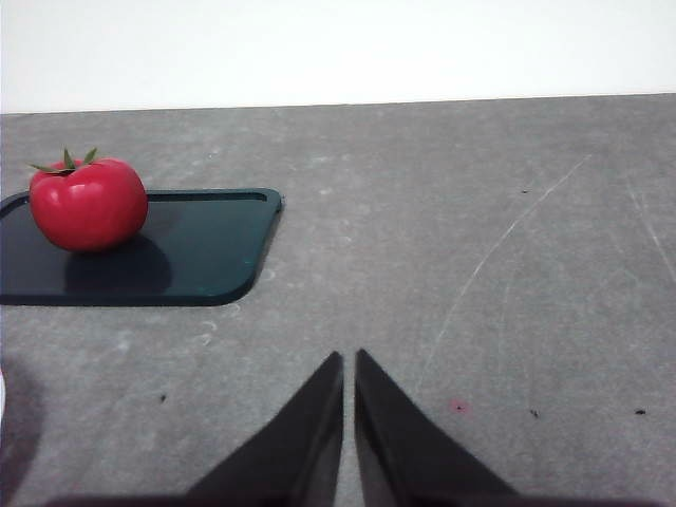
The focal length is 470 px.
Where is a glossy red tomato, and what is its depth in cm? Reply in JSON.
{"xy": [90, 206], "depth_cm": 34.1}
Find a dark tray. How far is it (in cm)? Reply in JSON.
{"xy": [195, 254], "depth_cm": 37.0}
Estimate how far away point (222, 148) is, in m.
0.565
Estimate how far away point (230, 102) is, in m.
0.694
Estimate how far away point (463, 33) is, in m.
0.631
